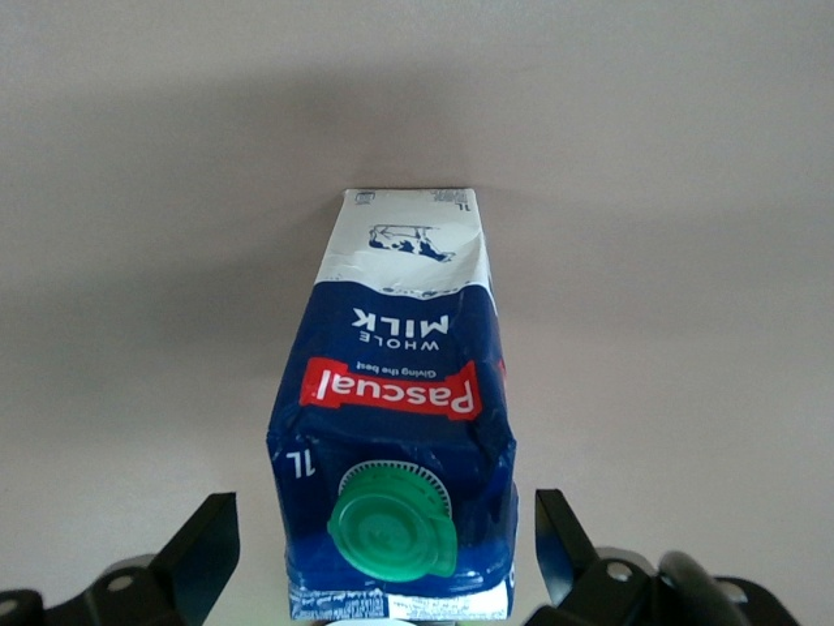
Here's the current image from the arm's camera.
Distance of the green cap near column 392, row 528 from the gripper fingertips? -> 0.036 m.
